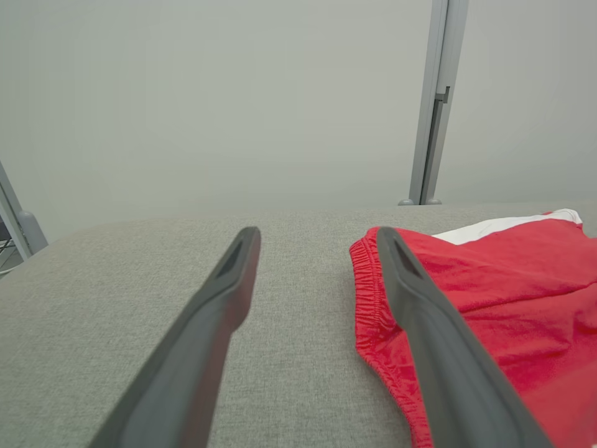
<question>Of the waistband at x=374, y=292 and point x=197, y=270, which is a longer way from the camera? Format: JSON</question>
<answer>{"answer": "point x=197, y=270"}</answer>
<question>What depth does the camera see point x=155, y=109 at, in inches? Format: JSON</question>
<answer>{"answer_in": 27}</answer>
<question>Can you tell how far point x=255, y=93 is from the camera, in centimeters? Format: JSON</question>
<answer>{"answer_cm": 66}</answer>
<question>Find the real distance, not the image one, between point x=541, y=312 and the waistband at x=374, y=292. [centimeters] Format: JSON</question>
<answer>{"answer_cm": 12}</answer>
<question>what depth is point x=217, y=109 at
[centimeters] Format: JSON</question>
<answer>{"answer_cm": 68}</answer>
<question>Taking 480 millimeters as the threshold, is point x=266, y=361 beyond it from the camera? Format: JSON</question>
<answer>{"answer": false}</answer>
